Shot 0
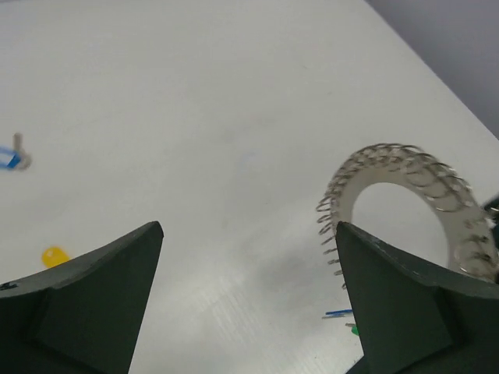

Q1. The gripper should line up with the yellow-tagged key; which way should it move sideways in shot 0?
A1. left

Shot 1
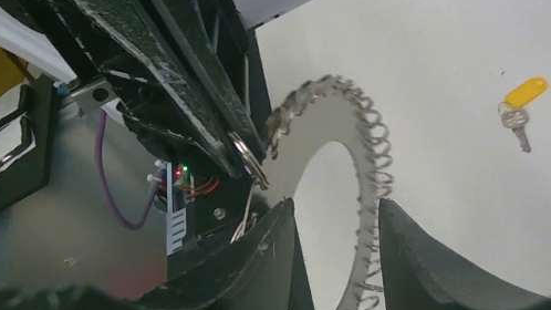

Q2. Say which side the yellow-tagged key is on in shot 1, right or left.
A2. right

